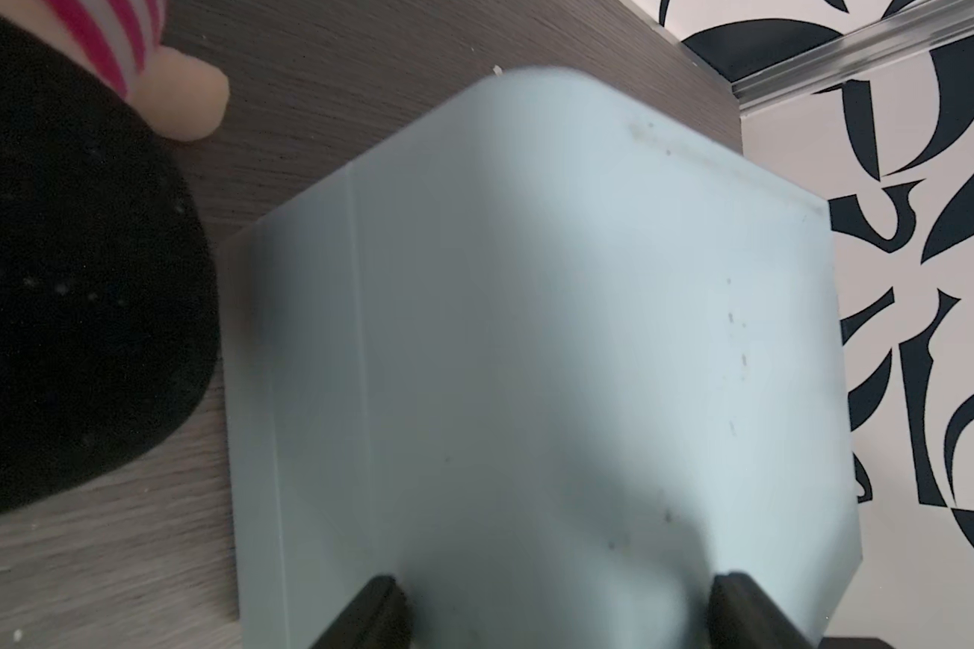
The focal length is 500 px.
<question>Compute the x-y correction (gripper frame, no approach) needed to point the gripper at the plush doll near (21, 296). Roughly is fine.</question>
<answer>left by 3 inches; up by 2 inches</answer>
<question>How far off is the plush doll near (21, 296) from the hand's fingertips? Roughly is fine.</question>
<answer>4 inches</answer>
